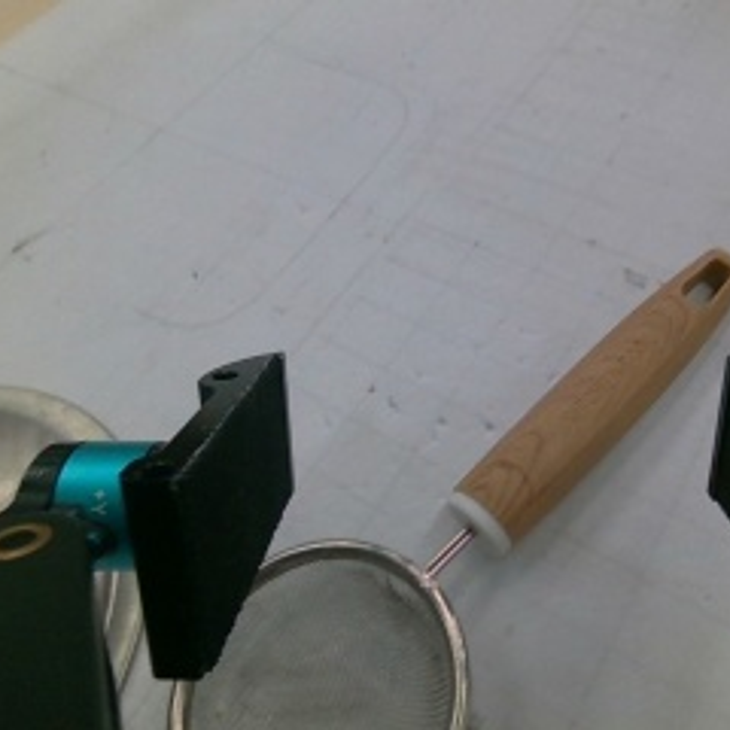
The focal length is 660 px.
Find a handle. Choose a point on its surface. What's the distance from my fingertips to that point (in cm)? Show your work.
Where the fingertips would meet: at (499, 402), depth ~ 11.2 cm
Handle: at (606, 406), depth ~ 17.8 cm
Forward = object depth - fingertip depth = 17.8 - 11.2 = 6.6 cm
Right of the fingertips ~ 3.6 cm
Down from the fingertips ~ 0.5 cm
Straight-line distance = sqrt(forward**2 + right**2 + down**2) = sqrt(6.6**2 + 3.6**2 + 0.5**2) = 7.5 cm
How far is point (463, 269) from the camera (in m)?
0.231
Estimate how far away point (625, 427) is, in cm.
18.3
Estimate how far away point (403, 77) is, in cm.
29.3
